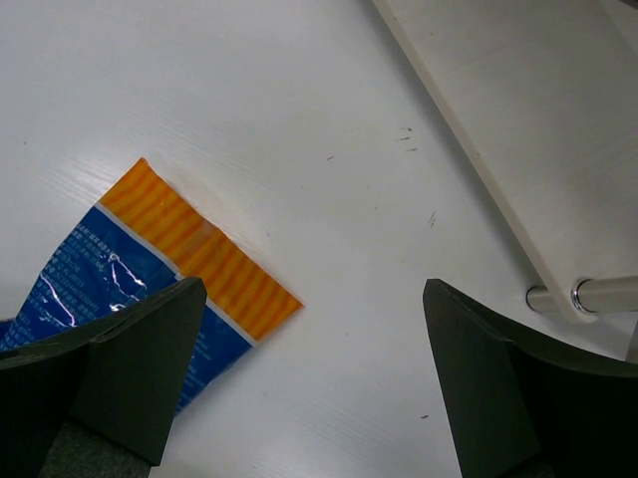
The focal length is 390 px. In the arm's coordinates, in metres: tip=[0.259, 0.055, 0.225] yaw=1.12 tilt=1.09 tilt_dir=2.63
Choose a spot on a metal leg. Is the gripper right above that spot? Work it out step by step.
Metal leg: at (603, 296)
Where the gripper would land: (298, 306)
Offset right in the image ≈ 0.225 m
Offset up in the image ≈ 0.004 m
Image right, in the arm's axes = (cos(yaw), sin(yaw)) = (cos(1.12), sin(1.12)) = (0.436, 0.900)
Image up, in the arm's axes = (-sin(yaw), cos(yaw)) = (-0.900, 0.436)
Move = offset right × image right + offset up × image up = 0.225 × (0.436, 0.900) + 0.004 × (-0.900, 0.436) = (0.095, 0.204) m
Target = tip + move = (0.259, 0.055) + (0.095, 0.204) = (0.354, 0.259) m
Distance to move = √(0.095² + 0.204²) = 0.225 m
Lined up (within 0.02 m)? 0.225 ≥ 0.02, so no
